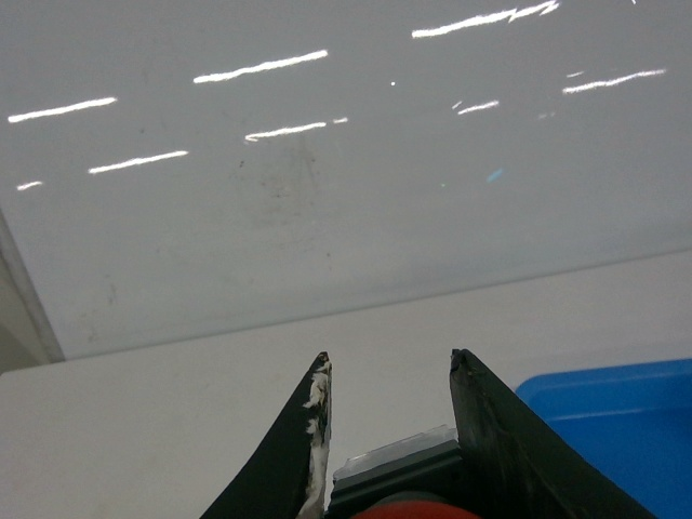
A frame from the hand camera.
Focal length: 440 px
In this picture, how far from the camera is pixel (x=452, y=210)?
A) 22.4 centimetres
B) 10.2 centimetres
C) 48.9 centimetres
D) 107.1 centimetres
C) 48.9 centimetres
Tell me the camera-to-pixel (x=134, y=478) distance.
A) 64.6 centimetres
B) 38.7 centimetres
B) 38.7 centimetres
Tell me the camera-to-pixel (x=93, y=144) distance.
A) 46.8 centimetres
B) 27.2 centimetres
A) 46.8 centimetres
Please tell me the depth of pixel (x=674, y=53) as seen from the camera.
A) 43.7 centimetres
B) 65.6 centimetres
A) 43.7 centimetres
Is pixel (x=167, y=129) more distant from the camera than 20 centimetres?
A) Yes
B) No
A) Yes
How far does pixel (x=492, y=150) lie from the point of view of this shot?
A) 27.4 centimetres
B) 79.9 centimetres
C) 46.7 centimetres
C) 46.7 centimetres
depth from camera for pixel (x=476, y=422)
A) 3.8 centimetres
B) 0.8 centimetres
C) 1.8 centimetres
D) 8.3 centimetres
D) 8.3 centimetres
